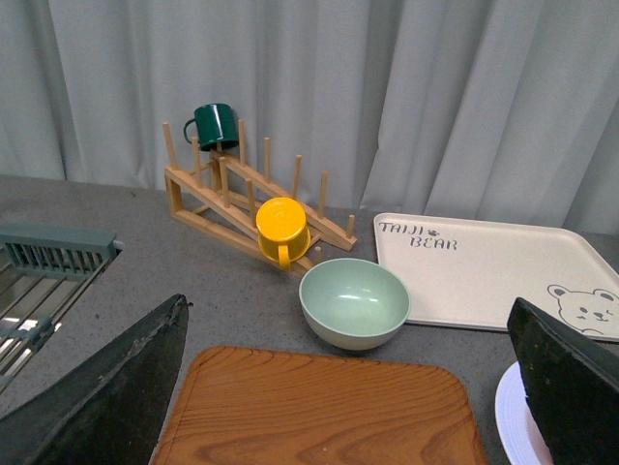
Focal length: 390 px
**Question:** Depth check: which is nearer the camera, the wooden board at column 256, row 407 or the green mug at column 214, row 118?
**Answer:** The wooden board.

**Question:** Determine the physical width of the yellow mug at column 280, row 217.
**Answer:** 6.7 centimetres.

**Question:** Depth comparison between the metal dish rack at column 50, row 262 and the yellow mug at column 280, row 217: which is farther?
**Answer:** The metal dish rack.

